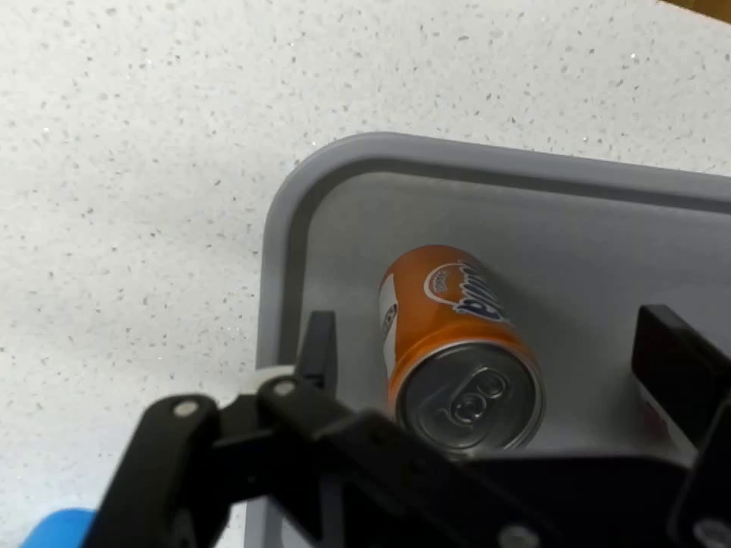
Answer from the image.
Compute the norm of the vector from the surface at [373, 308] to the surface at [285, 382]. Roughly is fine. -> Roughly 0.18 meters.
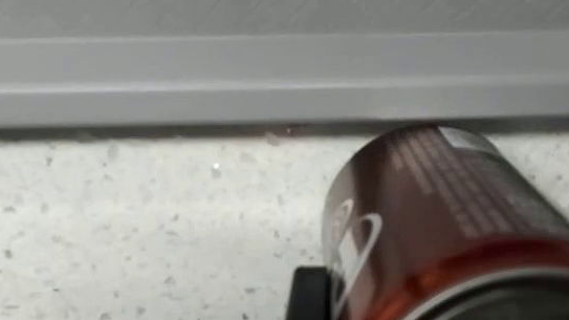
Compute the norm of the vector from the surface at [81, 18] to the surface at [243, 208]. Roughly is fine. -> Roughly 0.07 meters.
